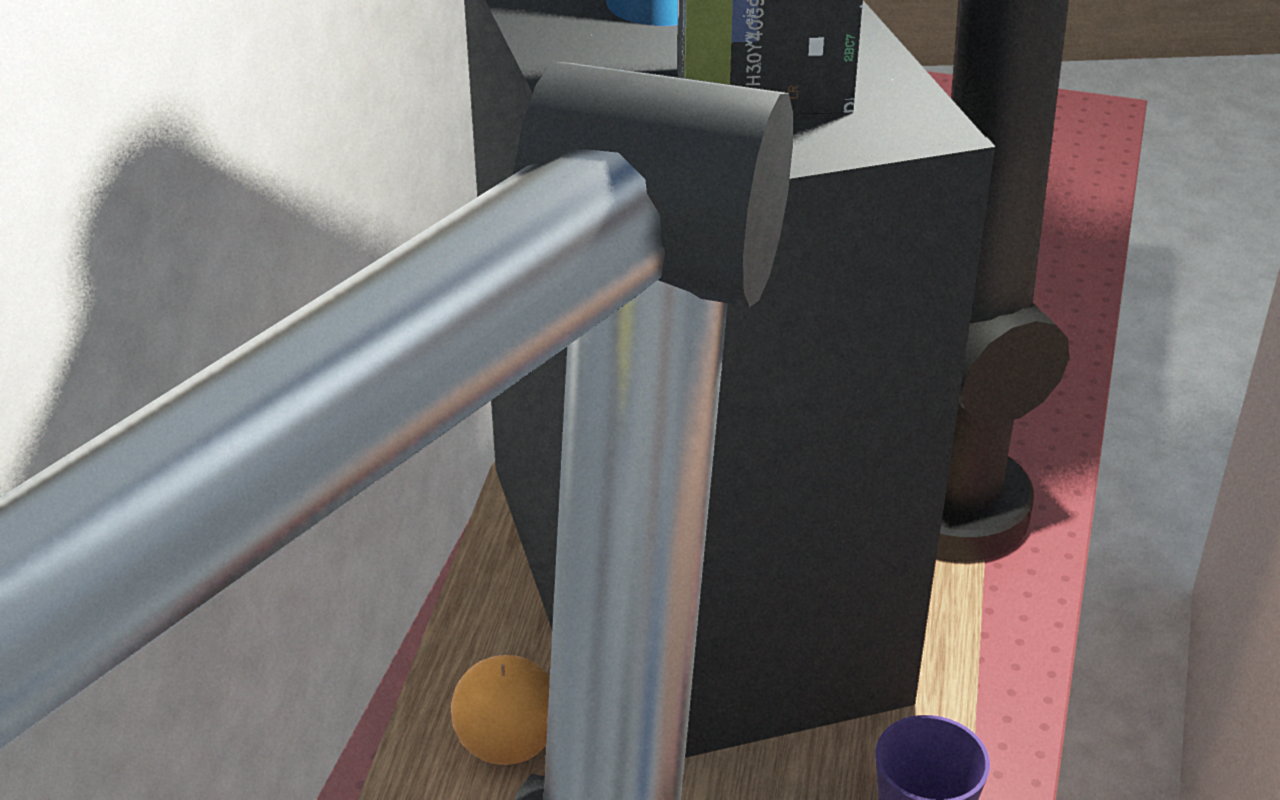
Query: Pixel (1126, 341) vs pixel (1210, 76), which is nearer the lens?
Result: That's pixel (1126, 341).
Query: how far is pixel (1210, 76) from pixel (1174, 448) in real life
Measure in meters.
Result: Around 1.30 m.
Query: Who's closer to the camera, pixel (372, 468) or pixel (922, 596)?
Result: Pixel (372, 468) is nearer the lens.
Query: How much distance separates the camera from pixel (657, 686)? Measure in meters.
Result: Around 0.98 m.
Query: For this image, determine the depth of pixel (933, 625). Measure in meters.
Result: Roughly 1.41 m.
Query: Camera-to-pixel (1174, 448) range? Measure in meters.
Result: Its depth is about 2.79 m.
